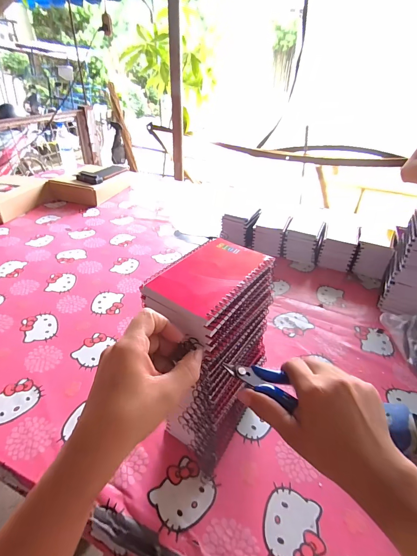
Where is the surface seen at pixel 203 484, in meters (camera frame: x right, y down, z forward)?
(-0.007, 0.281, 0.404)

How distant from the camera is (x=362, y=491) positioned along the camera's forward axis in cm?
22.4

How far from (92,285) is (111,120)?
153.5 centimetres

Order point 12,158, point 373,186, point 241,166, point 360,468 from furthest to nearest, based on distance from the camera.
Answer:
point 241,166 > point 373,186 > point 12,158 > point 360,468

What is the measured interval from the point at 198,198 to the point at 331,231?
2.321ft

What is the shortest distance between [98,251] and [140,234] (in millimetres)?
154

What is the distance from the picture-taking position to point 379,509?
218 mm

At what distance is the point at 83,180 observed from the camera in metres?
1.20

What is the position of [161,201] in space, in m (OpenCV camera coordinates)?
(-0.198, -0.321, 1.243)

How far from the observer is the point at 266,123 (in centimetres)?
185.3

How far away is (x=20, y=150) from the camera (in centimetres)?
143.0

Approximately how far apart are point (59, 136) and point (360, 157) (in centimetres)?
161.1

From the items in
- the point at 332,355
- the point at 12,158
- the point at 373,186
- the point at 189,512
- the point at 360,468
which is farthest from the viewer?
the point at 373,186

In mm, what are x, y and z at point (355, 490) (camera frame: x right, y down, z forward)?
(112, 161, 226)

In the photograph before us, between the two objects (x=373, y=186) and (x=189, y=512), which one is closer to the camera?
(x=189, y=512)

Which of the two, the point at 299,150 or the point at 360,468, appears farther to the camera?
the point at 299,150

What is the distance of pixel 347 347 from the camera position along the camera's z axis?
24.67 inches

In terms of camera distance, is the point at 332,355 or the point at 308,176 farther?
the point at 308,176

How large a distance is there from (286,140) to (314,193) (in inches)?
14.22

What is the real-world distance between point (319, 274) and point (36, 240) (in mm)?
870

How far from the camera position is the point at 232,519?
37.4 cm

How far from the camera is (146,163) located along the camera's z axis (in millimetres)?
2342

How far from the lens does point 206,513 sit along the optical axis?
377 mm
